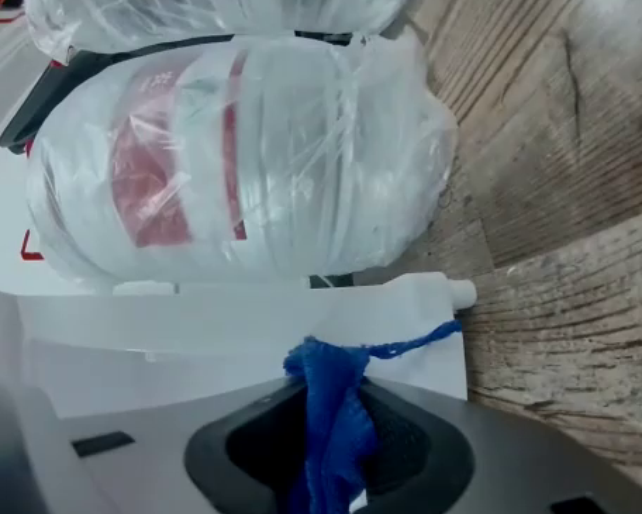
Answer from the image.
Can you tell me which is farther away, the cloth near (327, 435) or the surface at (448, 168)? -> surface at (448, 168)
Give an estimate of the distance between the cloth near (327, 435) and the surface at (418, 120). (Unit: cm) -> 19.5
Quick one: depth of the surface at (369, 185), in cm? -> 14.6
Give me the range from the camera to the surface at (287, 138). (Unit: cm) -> 13.0
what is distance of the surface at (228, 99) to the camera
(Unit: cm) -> 11.9
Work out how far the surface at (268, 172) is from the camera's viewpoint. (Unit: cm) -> 13.7
